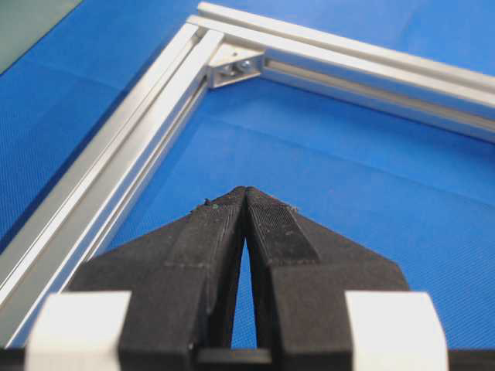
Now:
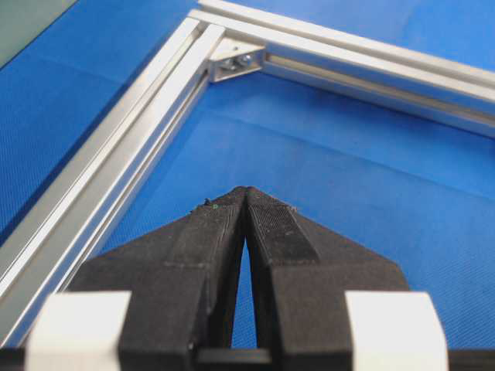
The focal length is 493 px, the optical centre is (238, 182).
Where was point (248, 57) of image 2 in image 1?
[247, 63]
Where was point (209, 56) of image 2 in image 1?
[208, 62]
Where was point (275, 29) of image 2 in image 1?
[275, 35]
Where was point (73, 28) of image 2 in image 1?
[73, 34]
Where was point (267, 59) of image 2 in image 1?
[267, 65]
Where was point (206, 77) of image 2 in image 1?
[205, 83]
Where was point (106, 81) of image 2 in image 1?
[106, 87]
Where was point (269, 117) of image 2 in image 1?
[269, 123]
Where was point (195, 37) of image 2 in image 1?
[194, 43]
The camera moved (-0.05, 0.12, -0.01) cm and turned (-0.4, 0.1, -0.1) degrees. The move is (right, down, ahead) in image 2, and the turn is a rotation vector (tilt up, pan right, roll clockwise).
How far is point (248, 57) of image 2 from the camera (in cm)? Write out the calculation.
In image 1: (247, 63)
Lens distortion: small
Without the rotation = (247, 63) rotated by (0.4, -0.1, 0.1) degrees = (246, 59)
Parallax in x = 246 - 248 = -2 px, too small to triangulate
Estimated depth: about 31.7 cm
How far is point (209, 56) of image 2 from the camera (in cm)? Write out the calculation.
In image 1: (208, 62)
Lens distortion: small
Without the rotation = (208, 62) rotated by (0.4, -0.1, 0.1) degrees = (207, 58)
Parallax in x = 207 - 209 = -2 px, too small to triangulate
Estimated depth: about 31.2 cm
